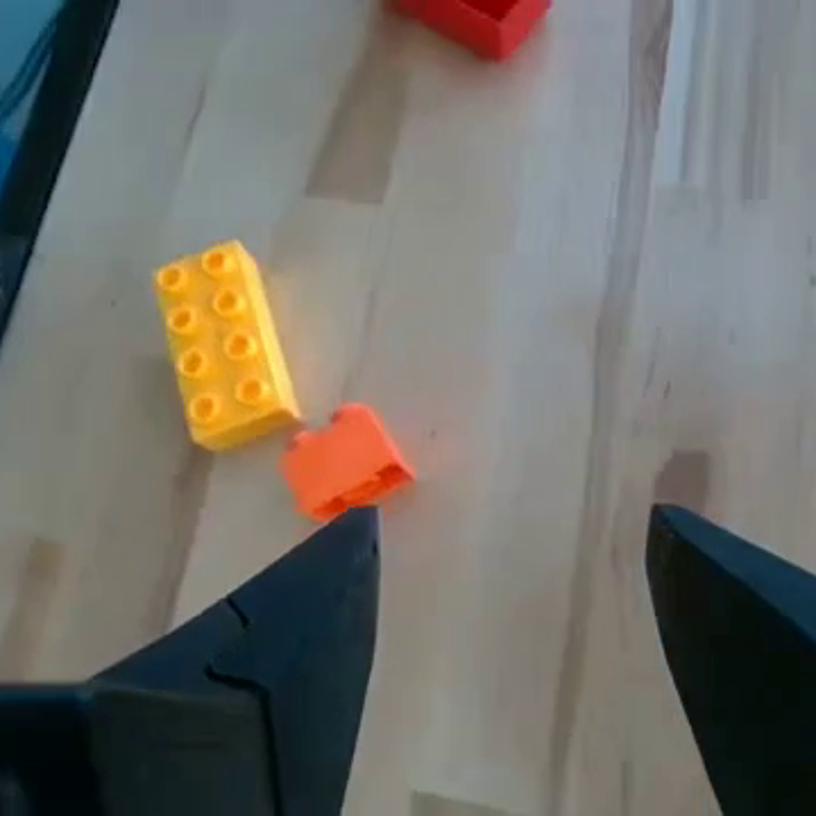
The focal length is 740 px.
> Which direction, right or left, in the camera's frame, would you tell someone to slide the small orange block @ (343, 463) so it sits level with the gripper side to side?
Options: right | left
right
> Nudging the yellow block @ (223, 343) sideways with fingers on its left side in the camera's view: away from the gripper or toward the gripper?
Options: away from the gripper | toward the gripper
toward the gripper
> Which half of a mirrored copy of this photo contains the yellow block @ (223, 343), right or left?
Options: right | left
right
